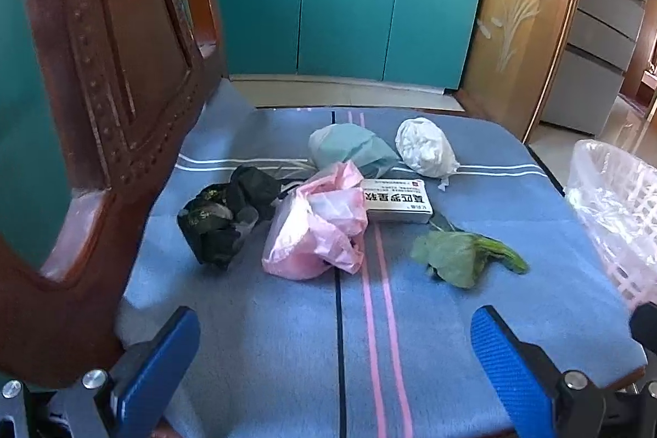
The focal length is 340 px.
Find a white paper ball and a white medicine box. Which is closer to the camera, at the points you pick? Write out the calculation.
White paper ball: pixel (427, 148), depth ≈ 31.3 cm
White medicine box: pixel (396, 200), depth ≈ 27.5 cm
Comparison: 27.5 < 31.3
Answer: white medicine box
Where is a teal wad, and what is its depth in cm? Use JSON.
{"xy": [350, 148], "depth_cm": 28.3}
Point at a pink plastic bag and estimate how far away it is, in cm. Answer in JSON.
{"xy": [317, 224], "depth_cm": 19.9}
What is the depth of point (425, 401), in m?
0.171
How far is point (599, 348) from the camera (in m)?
0.190
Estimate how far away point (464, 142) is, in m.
0.389
